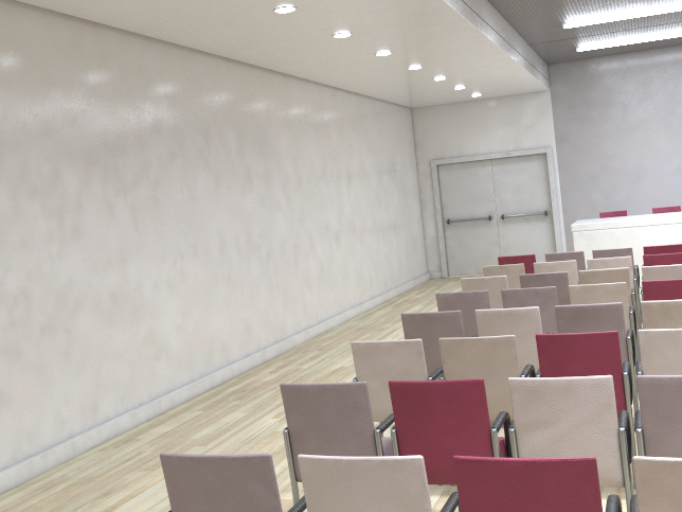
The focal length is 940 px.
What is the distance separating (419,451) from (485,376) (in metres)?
1.21

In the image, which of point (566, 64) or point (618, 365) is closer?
point (618, 365)

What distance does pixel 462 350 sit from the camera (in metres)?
5.61

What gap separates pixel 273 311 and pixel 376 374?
5688 millimetres

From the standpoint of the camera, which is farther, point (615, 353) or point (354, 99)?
point (354, 99)

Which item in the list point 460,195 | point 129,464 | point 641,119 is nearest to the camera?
point 129,464

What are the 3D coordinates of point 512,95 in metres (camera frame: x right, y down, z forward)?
(3.36, -3.15, 18.61)

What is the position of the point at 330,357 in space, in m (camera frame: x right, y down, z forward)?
(-0.12, 1.15, 10.77)

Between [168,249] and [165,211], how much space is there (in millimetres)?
370

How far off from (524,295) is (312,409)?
371cm

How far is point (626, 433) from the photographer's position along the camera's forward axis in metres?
4.65

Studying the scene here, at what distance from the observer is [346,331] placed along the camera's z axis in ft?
42.1

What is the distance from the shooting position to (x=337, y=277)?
45.4 feet

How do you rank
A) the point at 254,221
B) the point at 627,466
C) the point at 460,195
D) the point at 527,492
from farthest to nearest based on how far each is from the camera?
the point at 460,195, the point at 254,221, the point at 627,466, the point at 527,492

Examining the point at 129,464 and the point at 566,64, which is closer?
the point at 129,464

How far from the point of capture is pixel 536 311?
263 inches

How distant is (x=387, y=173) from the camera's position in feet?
55.8

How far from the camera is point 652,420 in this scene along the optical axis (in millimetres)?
4173

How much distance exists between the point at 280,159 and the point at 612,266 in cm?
430

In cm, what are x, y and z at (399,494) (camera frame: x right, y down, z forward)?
(19, 79, 322)

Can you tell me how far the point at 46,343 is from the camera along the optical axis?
7.04m

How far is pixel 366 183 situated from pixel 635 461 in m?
12.9

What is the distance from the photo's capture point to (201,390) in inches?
367
